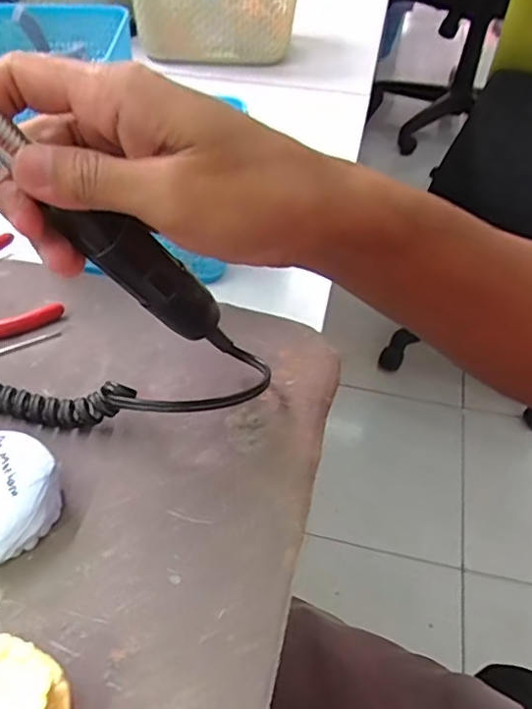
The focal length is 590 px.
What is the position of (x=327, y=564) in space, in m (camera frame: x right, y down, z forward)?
(0.113, 0.398, 1.090)

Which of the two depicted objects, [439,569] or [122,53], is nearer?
[122,53]

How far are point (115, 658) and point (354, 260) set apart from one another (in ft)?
0.63

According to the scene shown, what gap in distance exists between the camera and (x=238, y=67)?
62.0cm

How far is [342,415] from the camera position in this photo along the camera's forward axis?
120.8 centimetres

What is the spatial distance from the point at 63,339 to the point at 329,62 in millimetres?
464

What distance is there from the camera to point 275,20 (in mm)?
601

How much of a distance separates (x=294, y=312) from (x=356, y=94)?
316mm

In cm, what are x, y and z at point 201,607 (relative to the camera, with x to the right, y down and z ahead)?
(-2.7, 10.8, 23.9)

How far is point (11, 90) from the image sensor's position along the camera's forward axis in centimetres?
21.5

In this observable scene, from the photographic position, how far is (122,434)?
0.30m

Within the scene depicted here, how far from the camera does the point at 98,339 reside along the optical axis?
13.68 inches

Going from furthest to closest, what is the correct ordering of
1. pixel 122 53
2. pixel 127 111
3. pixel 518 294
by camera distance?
pixel 122 53 > pixel 518 294 > pixel 127 111

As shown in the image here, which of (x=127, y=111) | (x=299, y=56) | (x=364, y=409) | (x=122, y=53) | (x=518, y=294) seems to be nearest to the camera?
(x=127, y=111)

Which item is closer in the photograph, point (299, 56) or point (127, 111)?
point (127, 111)

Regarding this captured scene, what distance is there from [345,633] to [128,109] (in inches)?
14.81

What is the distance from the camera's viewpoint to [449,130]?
219.2 centimetres

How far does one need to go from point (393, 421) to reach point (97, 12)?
2.882ft

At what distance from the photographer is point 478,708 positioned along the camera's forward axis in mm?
417

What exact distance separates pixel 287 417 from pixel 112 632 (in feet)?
0.46

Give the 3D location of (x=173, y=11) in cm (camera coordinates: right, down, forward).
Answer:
(-9.0, -31.7, 58.5)

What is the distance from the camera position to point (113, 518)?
265 mm

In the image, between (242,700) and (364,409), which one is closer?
(242,700)
